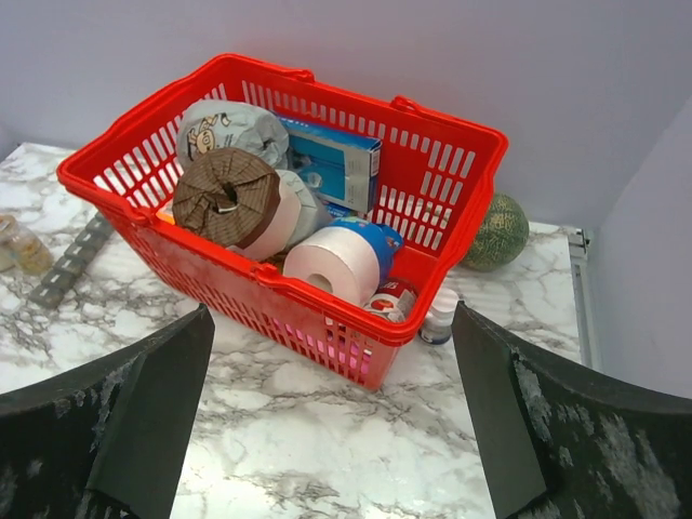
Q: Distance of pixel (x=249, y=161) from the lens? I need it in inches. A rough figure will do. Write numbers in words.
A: Eighteen inches
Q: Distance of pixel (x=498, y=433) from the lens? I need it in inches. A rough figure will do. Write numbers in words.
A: Four inches
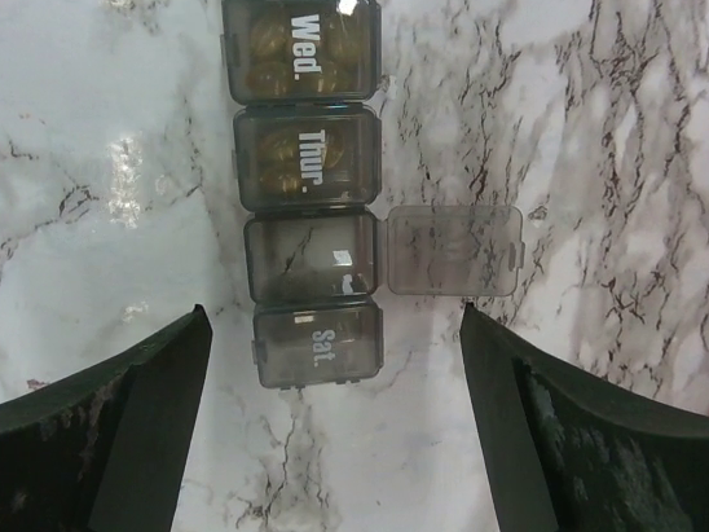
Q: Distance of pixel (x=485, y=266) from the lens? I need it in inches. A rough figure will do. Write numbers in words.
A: Seven inches
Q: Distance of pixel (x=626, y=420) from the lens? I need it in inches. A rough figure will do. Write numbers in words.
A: Three inches
